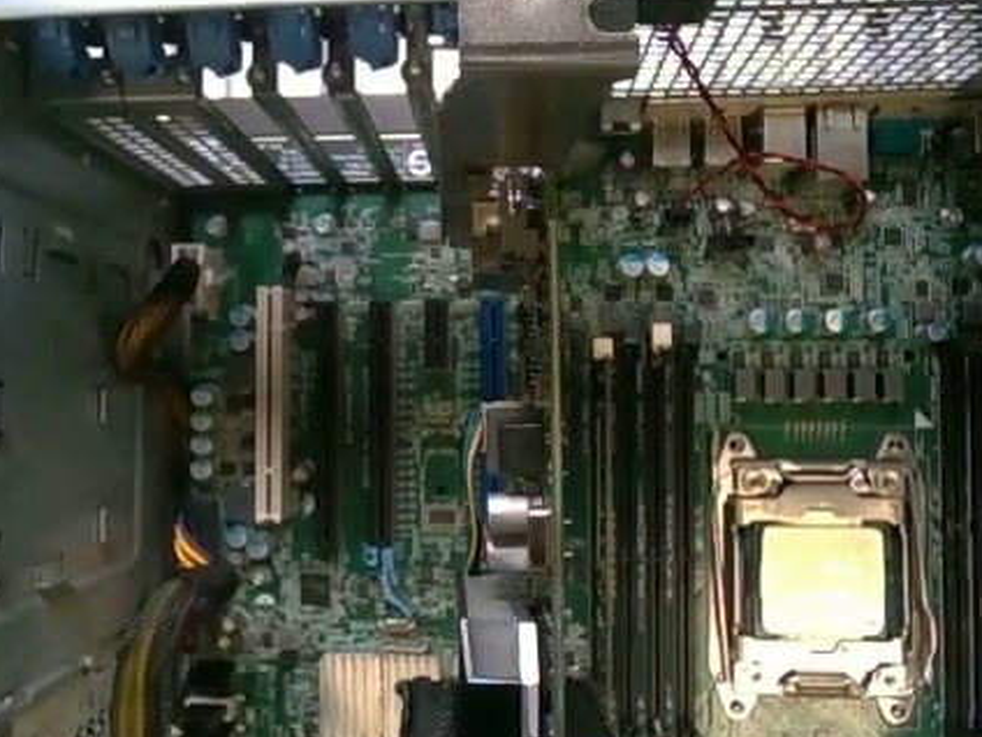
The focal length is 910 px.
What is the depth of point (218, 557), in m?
0.311
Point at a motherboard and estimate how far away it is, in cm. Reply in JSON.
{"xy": [809, 404], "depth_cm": 32.9}
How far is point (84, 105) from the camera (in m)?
0.244
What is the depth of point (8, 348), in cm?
23.8
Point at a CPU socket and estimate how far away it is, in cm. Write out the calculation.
Position in the image: (818, 599)
Opposite edges: (824, 462), (824, 696)
Size in pixels = 696 − 462 = 234 px
Physical size ≈ 8.3 cm
Depth = focal length × physical size ÷ size in pixels = 910 × 8.3 ÷ 234 = 32.3 cm
